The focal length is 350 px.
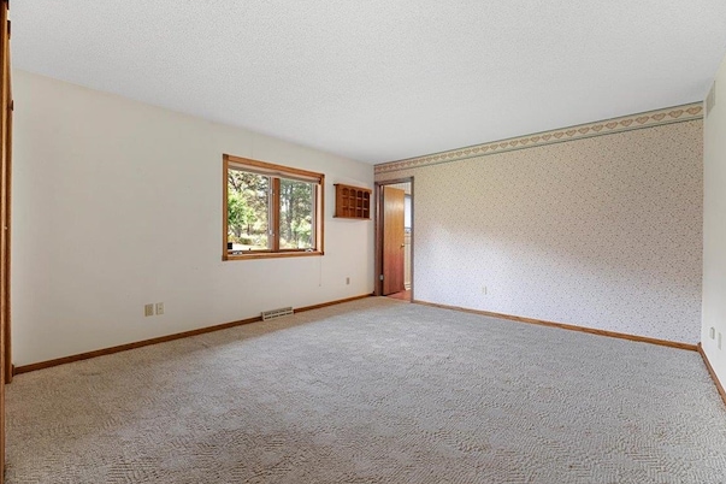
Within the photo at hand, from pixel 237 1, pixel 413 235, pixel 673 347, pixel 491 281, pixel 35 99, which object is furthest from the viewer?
pixel 413 235

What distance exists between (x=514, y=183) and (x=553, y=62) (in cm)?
214

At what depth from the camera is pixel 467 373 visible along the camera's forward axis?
272 cm

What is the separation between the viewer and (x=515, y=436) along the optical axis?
1859mm

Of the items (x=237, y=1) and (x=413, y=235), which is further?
(x=413, y=235)

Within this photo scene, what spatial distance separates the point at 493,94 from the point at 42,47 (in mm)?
3491

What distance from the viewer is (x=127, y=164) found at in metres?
3.31

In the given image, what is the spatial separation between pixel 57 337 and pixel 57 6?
2.46 meters

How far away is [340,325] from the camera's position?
418 centimetres

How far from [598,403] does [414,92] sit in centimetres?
275

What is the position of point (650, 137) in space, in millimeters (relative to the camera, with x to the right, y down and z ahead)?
(2983, -1079, 3550)

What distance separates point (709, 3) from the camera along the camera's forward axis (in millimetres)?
1887

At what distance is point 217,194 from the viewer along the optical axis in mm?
3998

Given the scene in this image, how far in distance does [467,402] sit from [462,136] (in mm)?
3359

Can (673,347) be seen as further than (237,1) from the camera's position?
Yes

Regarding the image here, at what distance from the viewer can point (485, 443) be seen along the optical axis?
1795mm

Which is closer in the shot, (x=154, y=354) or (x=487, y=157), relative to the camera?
(x=154, y=354)

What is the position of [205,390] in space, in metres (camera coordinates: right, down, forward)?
(-1.09, 1.03, 2.41)

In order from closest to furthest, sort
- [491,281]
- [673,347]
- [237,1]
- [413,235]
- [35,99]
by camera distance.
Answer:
1. [237,1]
2. [35,99]
3. [673,347]
4. [491,281]
5. [413,235]

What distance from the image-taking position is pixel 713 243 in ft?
9.17

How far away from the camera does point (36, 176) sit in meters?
2.80

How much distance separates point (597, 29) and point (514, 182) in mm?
2513

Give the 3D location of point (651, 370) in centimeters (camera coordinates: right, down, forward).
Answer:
(235, 104, 280)
